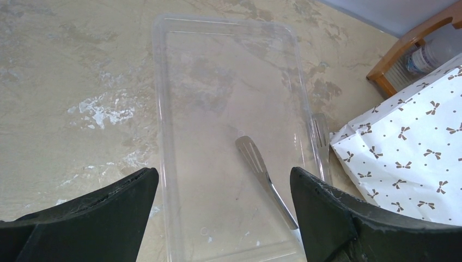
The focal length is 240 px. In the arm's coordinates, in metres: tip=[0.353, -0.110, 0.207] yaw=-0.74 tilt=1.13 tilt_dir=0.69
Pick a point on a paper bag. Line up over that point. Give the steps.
Paper bag: pixel (396, 146)
Spot straight below the gripper: (187, 185)
Gap right in the image ≈ 0.256 m
Gap up in the image ≈ 0.049 m
Image right, in the arm's axes = (cos(yaw), sin(yaw)) = (cos(-0.74), sin(-0.74)) = (0.738, -0.674)
Image up, in the arm's axes = (-sin(yaw), cos(yaw)) = (0.674, 0.738)
Move = gap right × image right + gap up × image up = 0.256 × (0.738, -0.674) + 0.049 × (0.674, 0.738) = (0.222, -0.136) m
New position = tip + move = (0.353, -0.110) + (0.222, -0.136) = (0.575, -0.246) m
Distance to move = √(0.222² + (-0.136)²) = 0.260 m
Lined up before the move (within 0.02 m)? 0.260 ≥ 0.02, so no
